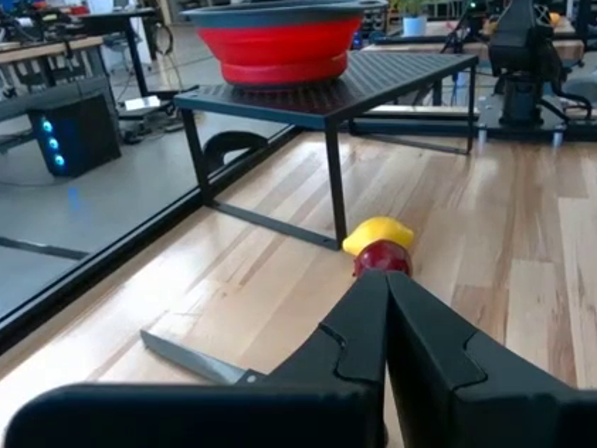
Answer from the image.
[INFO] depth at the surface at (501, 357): 6.2 cm
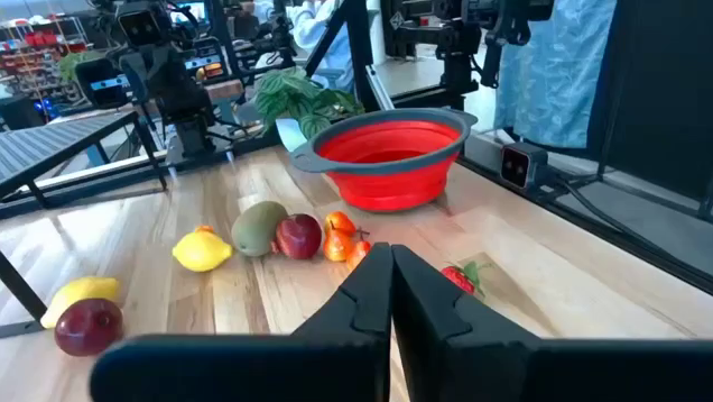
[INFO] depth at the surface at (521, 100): 273.5 cm
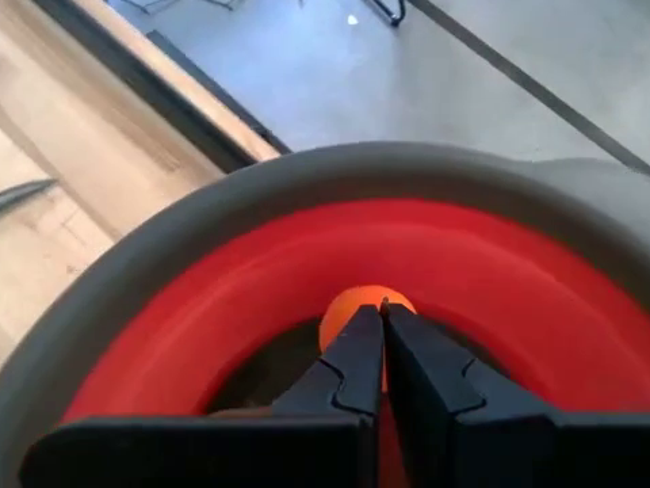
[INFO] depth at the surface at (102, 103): 37.2 cm
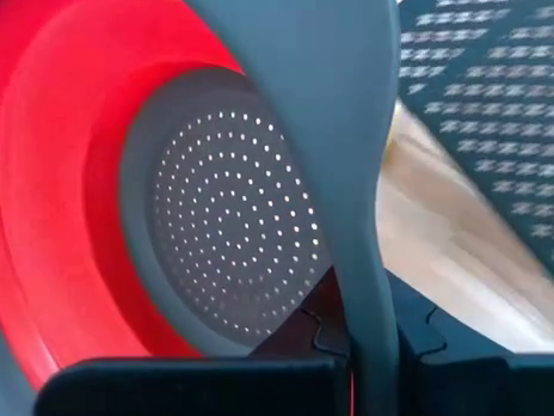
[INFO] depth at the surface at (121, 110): 16.5 cm
